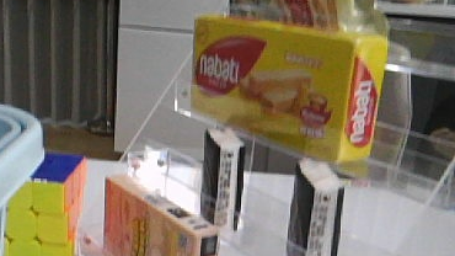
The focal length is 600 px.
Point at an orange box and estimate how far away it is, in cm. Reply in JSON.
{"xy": [296, 86], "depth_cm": 48.0}
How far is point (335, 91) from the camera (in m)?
0.450
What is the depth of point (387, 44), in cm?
45.7
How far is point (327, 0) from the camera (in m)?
0.491
